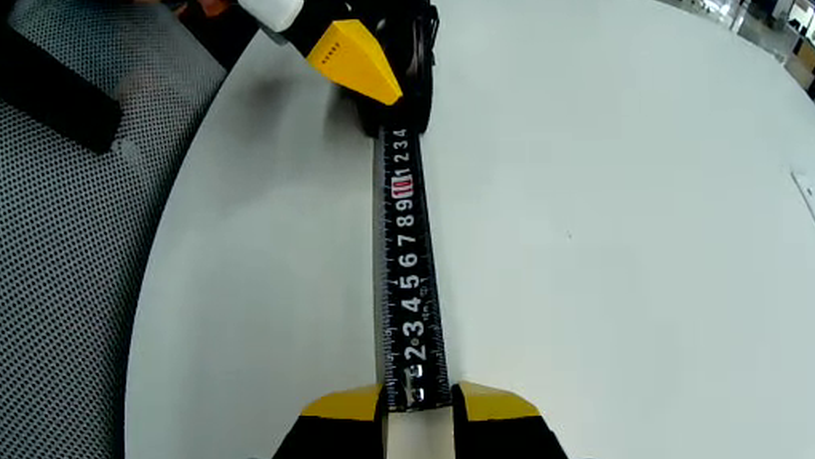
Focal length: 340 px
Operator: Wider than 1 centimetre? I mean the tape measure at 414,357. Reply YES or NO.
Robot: YES
